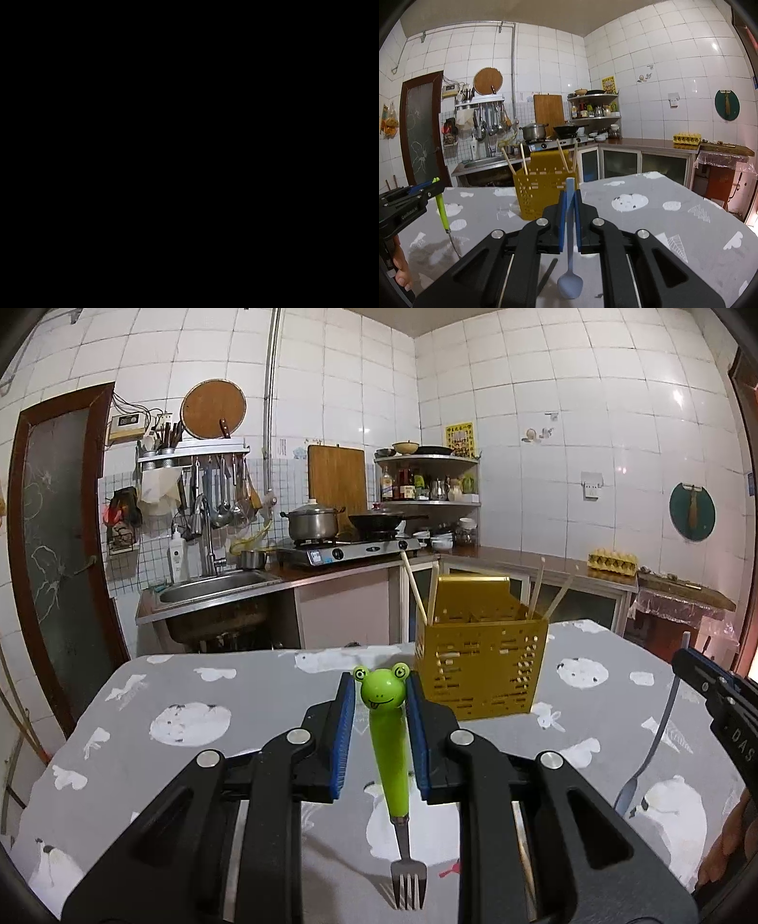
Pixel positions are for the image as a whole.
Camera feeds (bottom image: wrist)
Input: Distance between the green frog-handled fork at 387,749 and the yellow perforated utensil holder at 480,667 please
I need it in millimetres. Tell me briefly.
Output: About 237 mm.
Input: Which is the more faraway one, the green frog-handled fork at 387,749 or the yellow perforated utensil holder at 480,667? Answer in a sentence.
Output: The yellow perforated utensil holder sits farther back.
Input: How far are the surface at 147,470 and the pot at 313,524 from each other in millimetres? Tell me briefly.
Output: Best guess: 880 mm.
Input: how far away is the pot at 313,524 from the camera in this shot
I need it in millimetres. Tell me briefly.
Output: Close to 1321 mm.
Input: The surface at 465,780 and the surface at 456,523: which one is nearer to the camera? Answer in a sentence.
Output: The surface at 465,780 is the nearer one.
